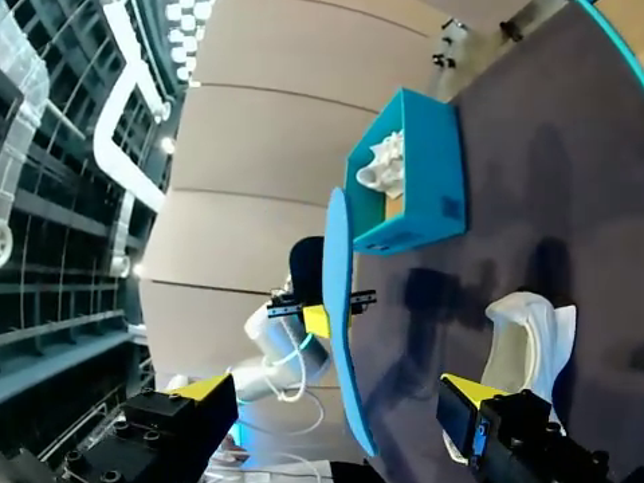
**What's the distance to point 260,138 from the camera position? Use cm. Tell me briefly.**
190.4 centimeters, roughly.

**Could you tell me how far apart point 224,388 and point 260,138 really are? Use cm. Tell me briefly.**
Straight line: 201.2 centimeters.

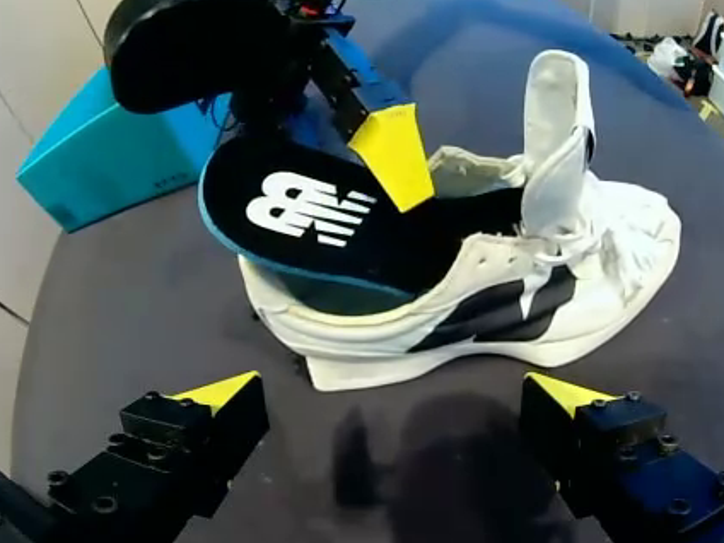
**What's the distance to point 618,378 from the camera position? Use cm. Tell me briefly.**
18.9 centimeters, roughly.

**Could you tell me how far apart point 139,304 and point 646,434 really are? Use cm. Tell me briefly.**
Straight line: 39.5 centimeters.

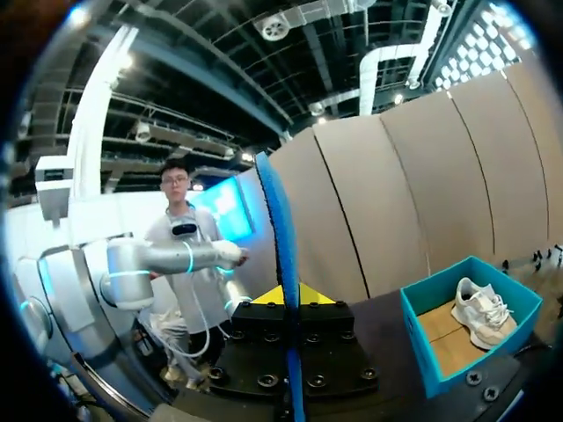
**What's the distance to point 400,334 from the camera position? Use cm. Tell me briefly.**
42.5 centimeters, roughly.

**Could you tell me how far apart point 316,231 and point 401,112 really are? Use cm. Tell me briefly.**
Straight line: 140.6 centimeters.

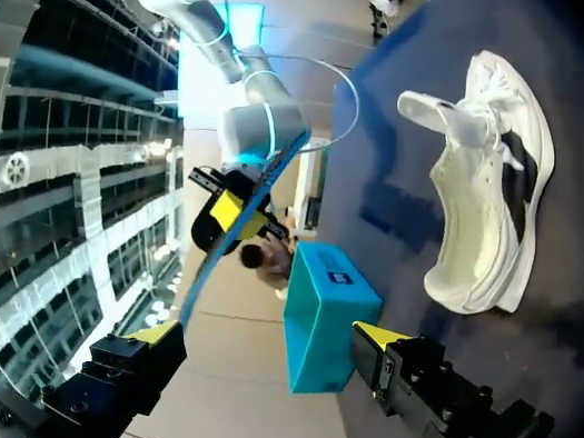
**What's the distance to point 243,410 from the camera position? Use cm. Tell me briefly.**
132.0 centimeters, roughly.

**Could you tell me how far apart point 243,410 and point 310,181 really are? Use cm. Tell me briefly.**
Straight line: 190.9 centimeters.

